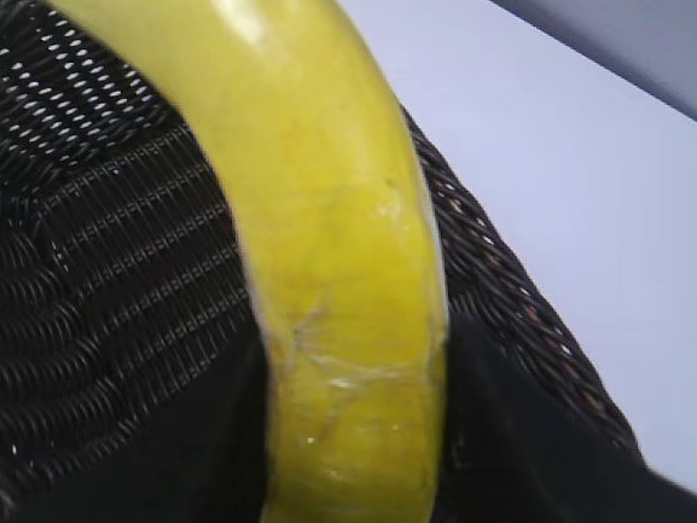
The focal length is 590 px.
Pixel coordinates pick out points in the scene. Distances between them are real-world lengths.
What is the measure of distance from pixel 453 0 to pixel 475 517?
29.6 centimetres

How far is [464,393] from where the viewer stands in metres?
0.099

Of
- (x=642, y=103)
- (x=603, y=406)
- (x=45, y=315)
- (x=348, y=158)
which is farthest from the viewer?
(x=642, y=103)

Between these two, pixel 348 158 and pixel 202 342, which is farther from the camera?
pixel 202 342

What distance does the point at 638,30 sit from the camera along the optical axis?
0.953 feet

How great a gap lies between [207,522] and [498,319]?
15.2 centimetres

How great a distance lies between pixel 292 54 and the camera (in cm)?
8.2

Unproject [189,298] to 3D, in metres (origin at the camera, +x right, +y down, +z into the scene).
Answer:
(-0.076, 0.018, 0.286)

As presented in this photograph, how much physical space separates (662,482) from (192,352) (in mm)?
239

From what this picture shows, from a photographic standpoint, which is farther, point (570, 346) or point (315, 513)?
point (570, 346)

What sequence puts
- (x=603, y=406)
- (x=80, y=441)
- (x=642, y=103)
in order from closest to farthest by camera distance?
(x=603, y=406), (x=80, y=441), (x=642, y=103)

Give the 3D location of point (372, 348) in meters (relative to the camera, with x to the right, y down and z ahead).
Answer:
(0.004, 0.013, 0.089)

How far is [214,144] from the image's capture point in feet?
0.290

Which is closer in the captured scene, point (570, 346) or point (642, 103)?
point (570, 346)

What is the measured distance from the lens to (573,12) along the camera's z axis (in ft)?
1.009

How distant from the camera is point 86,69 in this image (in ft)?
0.894

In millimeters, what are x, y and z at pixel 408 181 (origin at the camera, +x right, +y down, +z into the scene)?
(9, -12, 87)

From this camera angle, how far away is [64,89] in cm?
27.4

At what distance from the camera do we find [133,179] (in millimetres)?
298

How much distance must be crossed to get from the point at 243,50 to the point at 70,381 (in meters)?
0.222

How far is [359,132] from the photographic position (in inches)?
3.30

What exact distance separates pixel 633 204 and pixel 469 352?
0.785ft

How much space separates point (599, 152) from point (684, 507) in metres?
0.276
